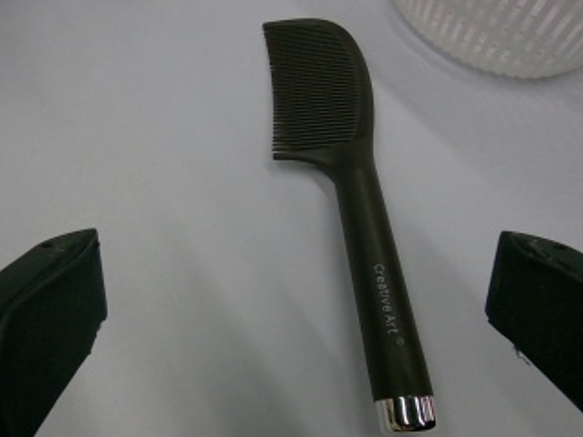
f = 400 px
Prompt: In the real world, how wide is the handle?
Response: It's about 17 millimetres across.

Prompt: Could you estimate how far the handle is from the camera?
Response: I'd estimate 122 millimetres.

